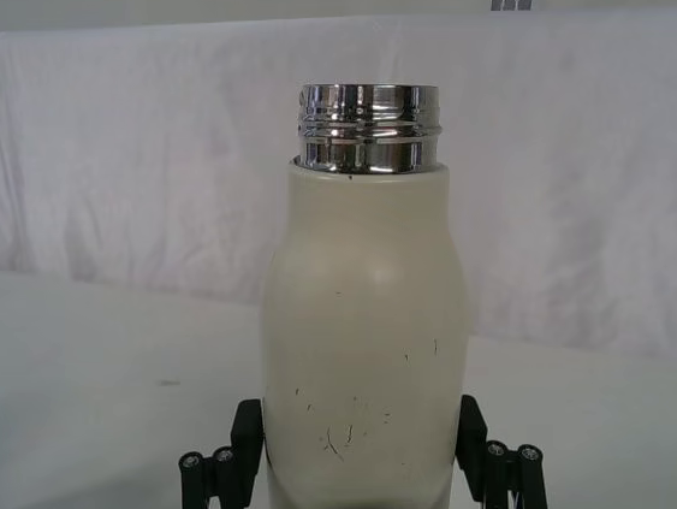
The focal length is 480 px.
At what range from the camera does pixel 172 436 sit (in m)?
0.33

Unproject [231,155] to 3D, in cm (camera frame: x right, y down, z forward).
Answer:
(-12.5, -11.5, 55.6)

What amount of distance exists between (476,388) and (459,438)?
24.4cm

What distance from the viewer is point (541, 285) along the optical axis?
49.8cm

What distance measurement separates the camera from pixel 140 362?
0.42m

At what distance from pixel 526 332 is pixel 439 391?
41.7cm

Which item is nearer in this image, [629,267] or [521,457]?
[521,457]

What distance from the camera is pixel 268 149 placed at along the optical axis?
54.0cm

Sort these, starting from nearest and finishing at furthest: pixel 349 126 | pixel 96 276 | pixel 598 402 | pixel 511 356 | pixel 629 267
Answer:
pixel 349 126, pixel 598 402, pixel 511 356, pixel 629 267, pixel 96 276

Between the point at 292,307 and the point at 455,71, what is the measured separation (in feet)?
1.34

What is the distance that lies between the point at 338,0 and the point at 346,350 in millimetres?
689

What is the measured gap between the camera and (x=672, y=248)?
0.45 meters

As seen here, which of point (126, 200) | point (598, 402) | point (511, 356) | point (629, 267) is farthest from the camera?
point (126, 200)

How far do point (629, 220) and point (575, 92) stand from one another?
0.445ft

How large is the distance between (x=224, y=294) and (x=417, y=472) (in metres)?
0.50

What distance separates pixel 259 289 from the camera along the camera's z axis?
0.60 meters

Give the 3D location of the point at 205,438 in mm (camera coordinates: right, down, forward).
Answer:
(-92, 128, 326)

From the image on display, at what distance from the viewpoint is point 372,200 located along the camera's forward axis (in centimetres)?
12.2

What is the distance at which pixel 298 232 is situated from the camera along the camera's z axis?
0.13 metres

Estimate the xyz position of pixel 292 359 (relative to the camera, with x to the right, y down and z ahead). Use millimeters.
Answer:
(-13, 30, 136)

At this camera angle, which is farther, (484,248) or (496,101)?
(484,248)

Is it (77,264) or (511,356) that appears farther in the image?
(77,264)

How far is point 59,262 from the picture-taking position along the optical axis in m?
0.68
